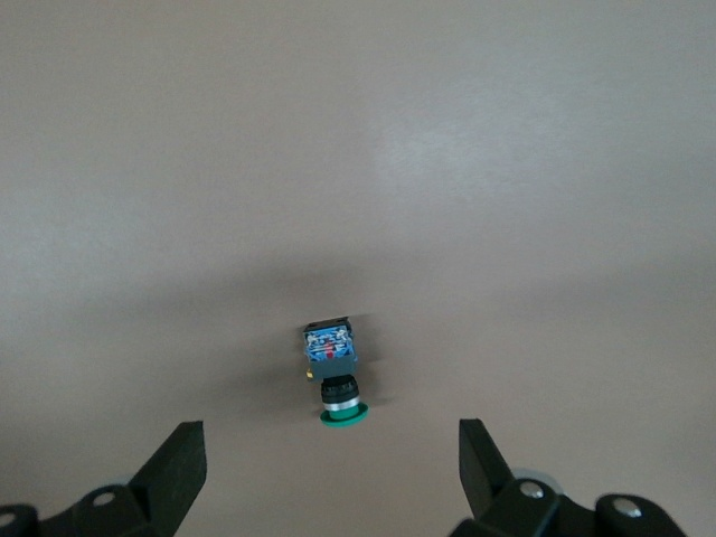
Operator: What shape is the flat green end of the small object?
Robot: Round, like a disc
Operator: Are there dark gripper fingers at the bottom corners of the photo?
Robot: Yes, there is a dark finger at each bottom corner.
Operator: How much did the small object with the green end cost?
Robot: The photo doesn't show what it cost, so I can't tell.
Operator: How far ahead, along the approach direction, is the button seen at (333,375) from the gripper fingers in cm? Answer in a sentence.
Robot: The axial distance from the jaws to the button seen at (333,375) is 15.9 centimeters.
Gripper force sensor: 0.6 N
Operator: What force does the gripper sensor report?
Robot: The gripper force sensor reports 0.6 N.
